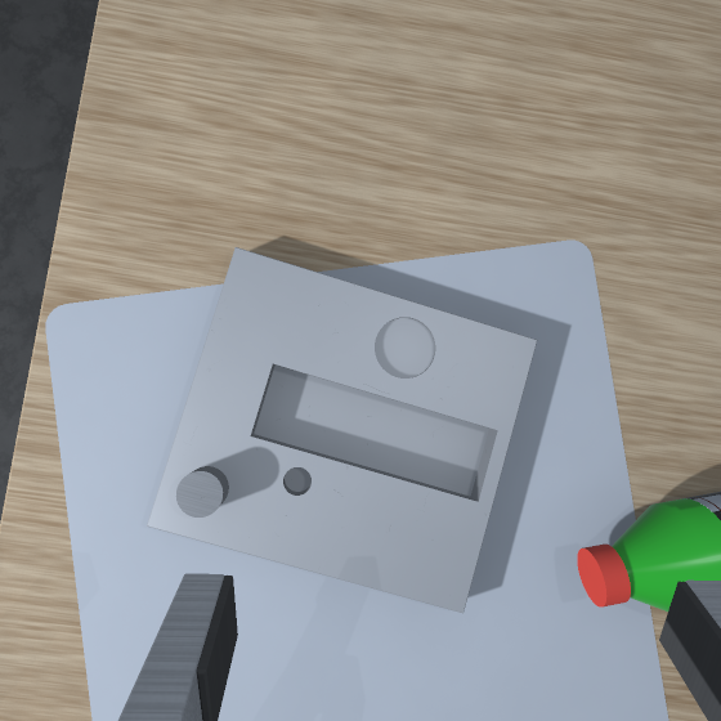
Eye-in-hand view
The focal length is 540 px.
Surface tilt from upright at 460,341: 90 degrees
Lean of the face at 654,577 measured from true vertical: 60 degrees
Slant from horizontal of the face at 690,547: 43 degrees
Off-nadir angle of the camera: 5 degrees
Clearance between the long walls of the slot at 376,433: 4 cm
